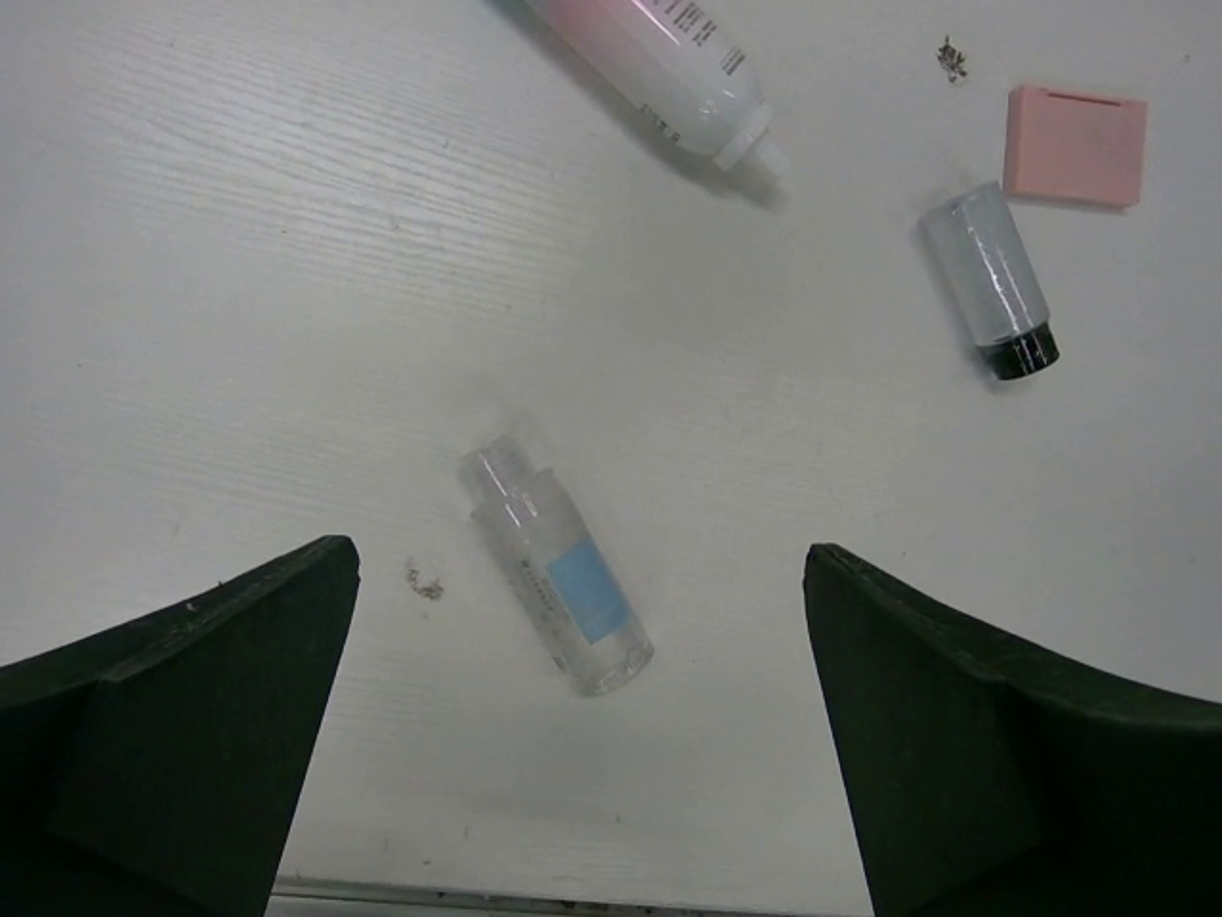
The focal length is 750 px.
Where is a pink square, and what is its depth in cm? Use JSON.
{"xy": [1075, 144], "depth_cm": 37.6}
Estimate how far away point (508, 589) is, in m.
0.336
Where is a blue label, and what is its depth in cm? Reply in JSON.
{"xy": [583, 581], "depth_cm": 30.4}
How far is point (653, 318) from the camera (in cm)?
34.1
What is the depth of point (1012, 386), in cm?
38.2
